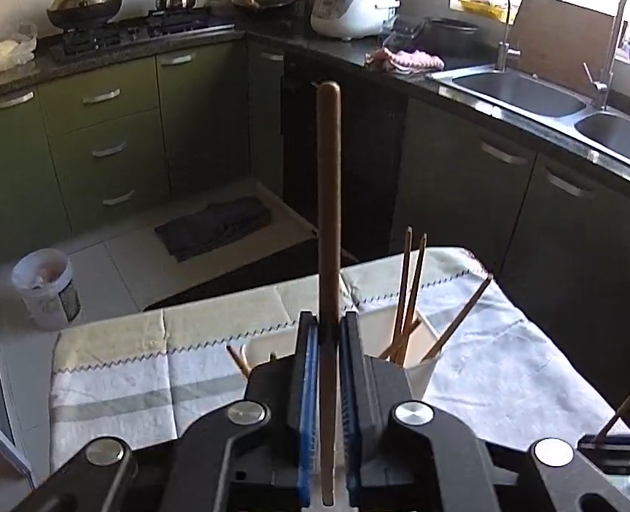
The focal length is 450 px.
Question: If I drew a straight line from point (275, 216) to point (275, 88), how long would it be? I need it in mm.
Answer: Just about 581 millimeters.

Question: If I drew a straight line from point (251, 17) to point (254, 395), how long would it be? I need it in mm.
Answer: Just about 2036 millimeters.

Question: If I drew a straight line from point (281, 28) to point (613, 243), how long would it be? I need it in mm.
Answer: Just about 1461 millimeters.

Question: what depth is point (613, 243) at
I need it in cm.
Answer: That's 81.2 centimeters.

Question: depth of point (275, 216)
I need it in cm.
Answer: Somewhere near 198.2 centimeters.

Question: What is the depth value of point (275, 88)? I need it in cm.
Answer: Somewhere near 164.0 centimeters.

